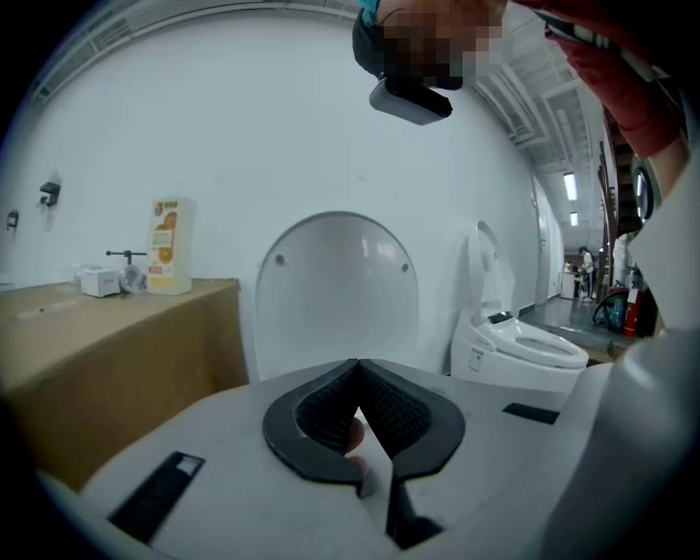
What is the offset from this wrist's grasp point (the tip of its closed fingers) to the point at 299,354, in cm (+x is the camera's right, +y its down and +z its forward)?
(-11.3, 9.2, 17.8)

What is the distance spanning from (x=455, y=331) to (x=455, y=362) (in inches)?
6.27

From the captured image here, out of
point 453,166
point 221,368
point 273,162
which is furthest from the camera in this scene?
point 453,166

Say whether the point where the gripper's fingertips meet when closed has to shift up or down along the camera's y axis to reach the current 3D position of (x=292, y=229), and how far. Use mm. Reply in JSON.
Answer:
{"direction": "up", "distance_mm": 147}

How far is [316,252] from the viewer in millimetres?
314

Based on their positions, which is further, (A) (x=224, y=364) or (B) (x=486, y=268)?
(B) (x=486, y=268)

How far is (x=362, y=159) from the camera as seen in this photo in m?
0.574

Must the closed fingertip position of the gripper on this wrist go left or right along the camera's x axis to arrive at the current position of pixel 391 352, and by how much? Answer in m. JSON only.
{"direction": "right", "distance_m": 0.076}

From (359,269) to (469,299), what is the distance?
829mm

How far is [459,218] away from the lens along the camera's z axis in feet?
2.606

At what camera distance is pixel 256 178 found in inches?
17.42

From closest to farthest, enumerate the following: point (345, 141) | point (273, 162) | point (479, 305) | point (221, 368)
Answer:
point (221, 368) → point (273, 162) → point (345, 141) → point (479, 305)

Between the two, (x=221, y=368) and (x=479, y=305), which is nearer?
(x=221, y=368)

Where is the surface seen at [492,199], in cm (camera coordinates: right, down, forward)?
(103.3, -59.0, 95.7)

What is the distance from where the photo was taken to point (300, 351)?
290 millimetres

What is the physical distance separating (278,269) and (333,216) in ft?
0.501

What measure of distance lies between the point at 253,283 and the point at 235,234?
162 mm

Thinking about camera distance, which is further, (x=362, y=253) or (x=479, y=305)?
(x=479, y=305)

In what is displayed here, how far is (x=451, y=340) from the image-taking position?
0.805 metres

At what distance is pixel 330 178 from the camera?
53.4cm

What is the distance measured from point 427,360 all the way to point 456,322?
270 mm

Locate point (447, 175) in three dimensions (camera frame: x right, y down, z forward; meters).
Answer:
(0.513, -0.568, 0.757)

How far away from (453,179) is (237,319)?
1.186m

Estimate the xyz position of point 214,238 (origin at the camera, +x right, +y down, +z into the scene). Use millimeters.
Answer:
(-428, -120, 411)

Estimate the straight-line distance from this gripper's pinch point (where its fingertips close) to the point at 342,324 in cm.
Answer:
22.8

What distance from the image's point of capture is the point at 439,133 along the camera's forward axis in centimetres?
73.9

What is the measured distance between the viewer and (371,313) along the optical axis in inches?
13.93
